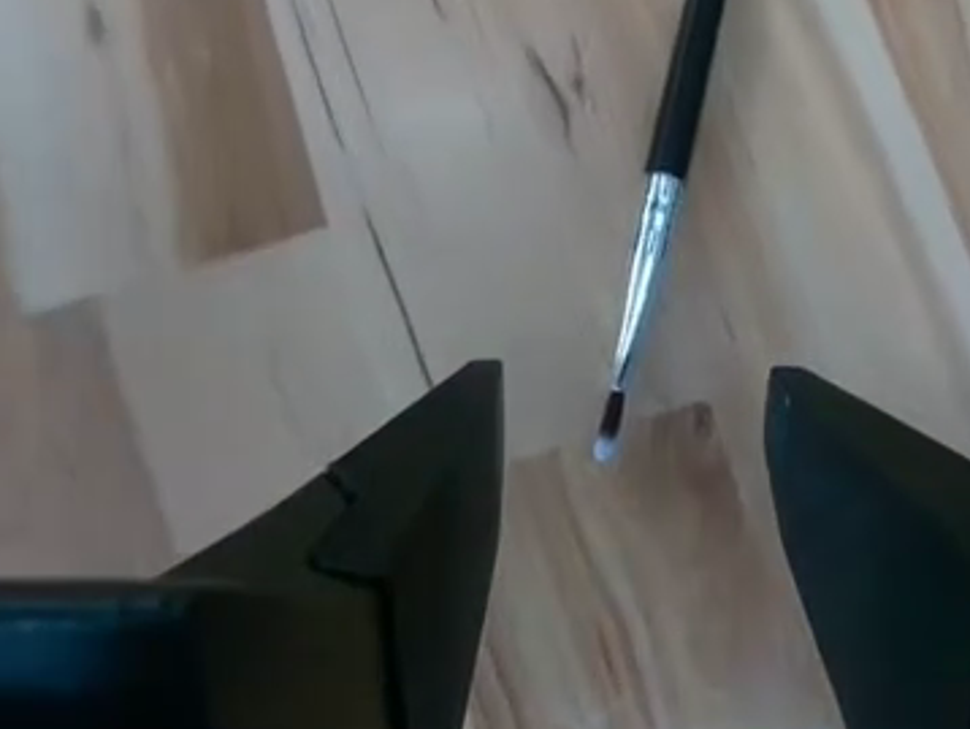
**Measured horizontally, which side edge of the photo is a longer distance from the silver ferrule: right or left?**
Left.

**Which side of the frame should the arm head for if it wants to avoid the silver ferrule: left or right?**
Left.

